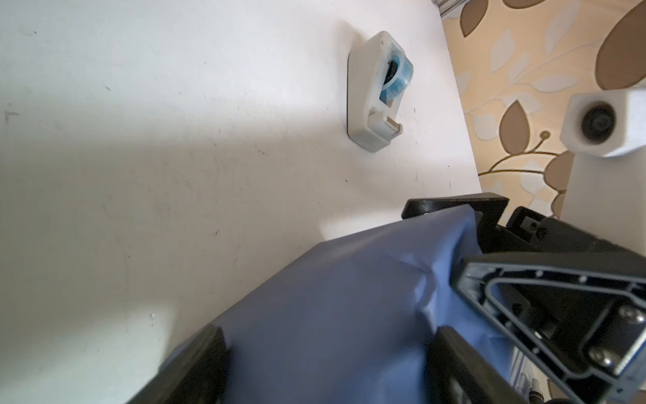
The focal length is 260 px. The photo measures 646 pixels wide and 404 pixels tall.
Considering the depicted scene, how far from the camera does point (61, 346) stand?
12.1 centimetres

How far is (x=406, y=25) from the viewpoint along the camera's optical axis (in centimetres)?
44.1

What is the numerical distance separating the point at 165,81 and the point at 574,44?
69.9 centimetres

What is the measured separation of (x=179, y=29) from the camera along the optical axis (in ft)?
0.58

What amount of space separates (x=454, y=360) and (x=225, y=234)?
0.15 metres

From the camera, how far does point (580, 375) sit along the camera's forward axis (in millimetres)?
110

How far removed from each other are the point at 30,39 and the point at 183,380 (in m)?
0.17

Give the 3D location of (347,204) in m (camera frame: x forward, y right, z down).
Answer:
(0.260, 0.025, 0.002)

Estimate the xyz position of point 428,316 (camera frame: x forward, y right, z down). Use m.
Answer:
(0.093, 0.039, 0.039)

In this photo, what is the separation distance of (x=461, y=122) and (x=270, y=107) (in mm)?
491

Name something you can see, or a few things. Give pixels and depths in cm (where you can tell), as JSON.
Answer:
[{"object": "papered block", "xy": [322, 303]}, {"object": "white tape dispenser", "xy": [360, 94], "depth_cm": 27.6}]

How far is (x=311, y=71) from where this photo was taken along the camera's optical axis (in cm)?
25.8

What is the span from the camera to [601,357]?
0.11 meters

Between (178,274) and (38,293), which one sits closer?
(38,293)

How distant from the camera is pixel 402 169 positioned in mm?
345

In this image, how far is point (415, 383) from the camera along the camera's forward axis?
0.08 m

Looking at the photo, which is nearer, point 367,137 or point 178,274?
point 178,274

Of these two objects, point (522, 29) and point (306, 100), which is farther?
point (522, 29)
